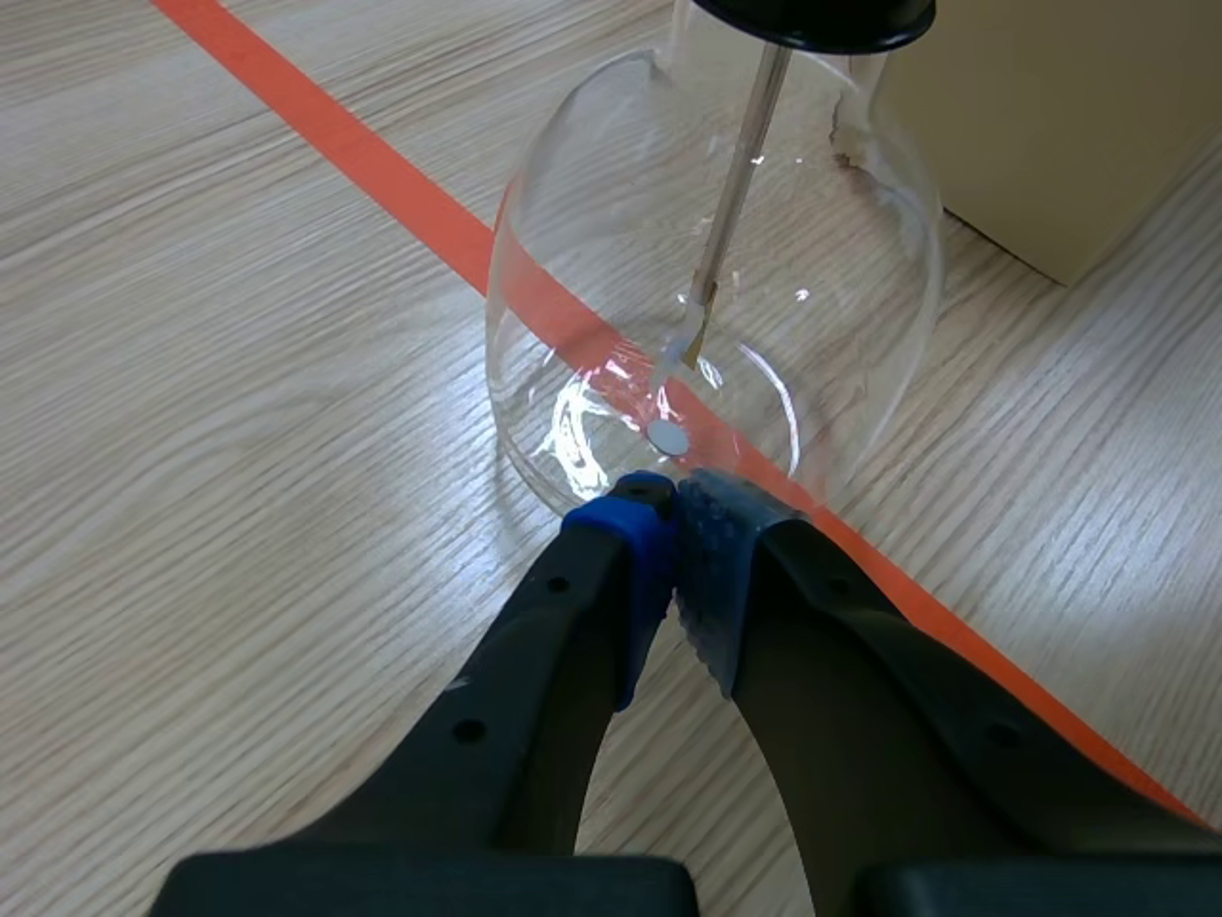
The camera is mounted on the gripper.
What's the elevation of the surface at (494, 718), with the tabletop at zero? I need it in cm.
9.6

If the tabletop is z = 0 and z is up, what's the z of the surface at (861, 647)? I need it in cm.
9.3

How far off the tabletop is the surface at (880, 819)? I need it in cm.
8.7

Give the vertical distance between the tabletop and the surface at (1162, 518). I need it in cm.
0.0

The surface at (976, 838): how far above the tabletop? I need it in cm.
10.3

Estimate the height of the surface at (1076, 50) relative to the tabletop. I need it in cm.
6.1

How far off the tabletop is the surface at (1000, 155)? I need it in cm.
2.6

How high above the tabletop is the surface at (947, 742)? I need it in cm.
10.3

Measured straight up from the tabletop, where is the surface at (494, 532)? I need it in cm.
0.0

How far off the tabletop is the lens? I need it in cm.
16.8

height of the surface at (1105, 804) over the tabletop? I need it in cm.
10.8

